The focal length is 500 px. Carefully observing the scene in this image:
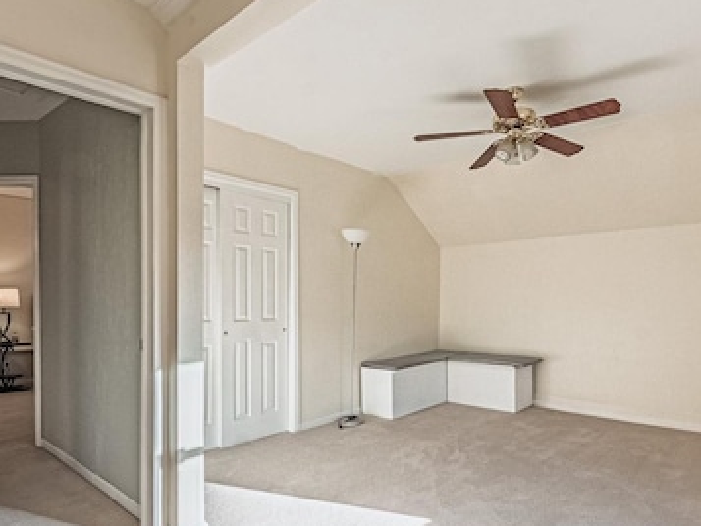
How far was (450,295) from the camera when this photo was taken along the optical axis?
20.2 feet

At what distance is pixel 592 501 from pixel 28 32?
3.53 metres

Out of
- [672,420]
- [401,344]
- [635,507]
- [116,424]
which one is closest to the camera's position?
[635,507]

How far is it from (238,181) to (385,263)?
184 cm

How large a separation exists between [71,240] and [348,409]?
2.71m

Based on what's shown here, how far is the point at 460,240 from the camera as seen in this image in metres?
5.99

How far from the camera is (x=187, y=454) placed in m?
2.51

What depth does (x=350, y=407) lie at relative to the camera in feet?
16.3

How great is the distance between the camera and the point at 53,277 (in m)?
4.01

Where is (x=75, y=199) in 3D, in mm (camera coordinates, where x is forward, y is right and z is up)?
(3659, -1745, 386)

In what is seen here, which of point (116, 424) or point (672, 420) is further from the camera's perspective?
point (672, 420)

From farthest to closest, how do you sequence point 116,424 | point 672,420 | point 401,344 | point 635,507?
point 401,344 > point 672,420 > point 116,424 > point 635,507

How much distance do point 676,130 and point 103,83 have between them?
3724 mm

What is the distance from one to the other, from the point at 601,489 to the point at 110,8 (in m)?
3.64

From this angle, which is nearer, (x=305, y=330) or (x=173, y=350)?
(x=173, y=350)

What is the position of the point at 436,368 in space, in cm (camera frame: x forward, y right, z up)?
(534, 97, -116)

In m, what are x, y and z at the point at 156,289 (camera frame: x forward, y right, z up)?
(2.60, -0.91, -0.15)

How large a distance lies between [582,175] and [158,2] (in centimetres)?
345

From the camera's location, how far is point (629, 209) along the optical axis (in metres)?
4.49

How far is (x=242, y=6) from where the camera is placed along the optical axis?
7.31 feet

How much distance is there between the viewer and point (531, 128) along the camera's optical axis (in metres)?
3.08

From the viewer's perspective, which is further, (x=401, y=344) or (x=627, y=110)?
(x=401, y=344)

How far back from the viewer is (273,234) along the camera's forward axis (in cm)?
453
